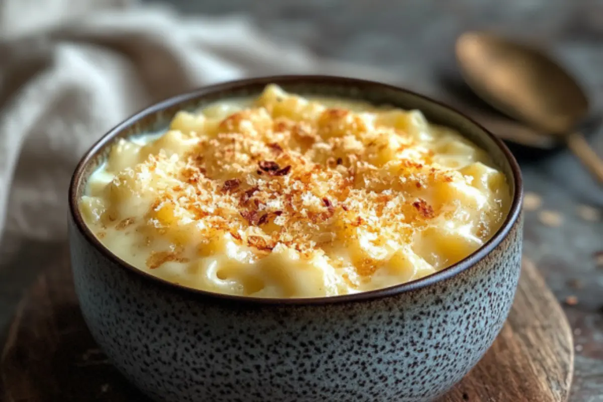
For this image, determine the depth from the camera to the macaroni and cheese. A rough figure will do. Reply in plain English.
About 34 cm.
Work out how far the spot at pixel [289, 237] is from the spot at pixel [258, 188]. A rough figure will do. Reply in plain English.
~3 cm
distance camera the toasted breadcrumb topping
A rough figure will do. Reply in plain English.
It's 34 cm away.
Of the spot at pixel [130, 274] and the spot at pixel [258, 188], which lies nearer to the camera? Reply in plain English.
Closer: the spot at pixel [130, 274]
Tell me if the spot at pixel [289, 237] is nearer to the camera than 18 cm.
No.
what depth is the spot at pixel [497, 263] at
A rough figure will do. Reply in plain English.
The depth is 31 cm.
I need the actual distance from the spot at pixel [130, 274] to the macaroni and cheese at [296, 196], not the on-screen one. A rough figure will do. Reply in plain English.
They're about 6 cm apart.
